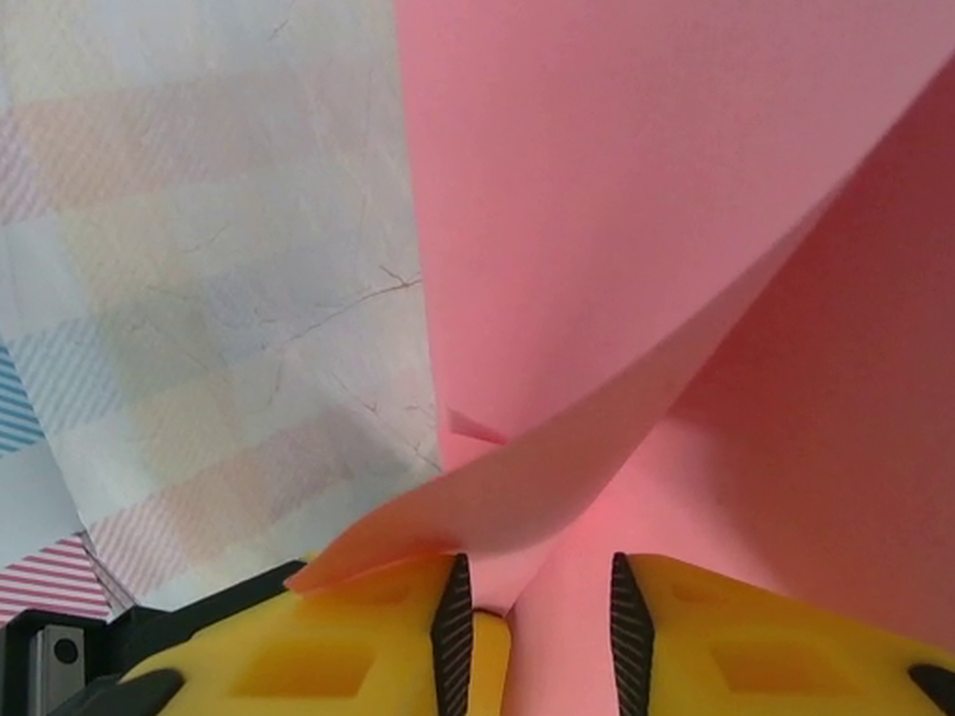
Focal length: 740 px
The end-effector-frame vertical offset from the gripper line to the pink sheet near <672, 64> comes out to six centimetres up.
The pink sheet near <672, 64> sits eight centimetres from the camera.
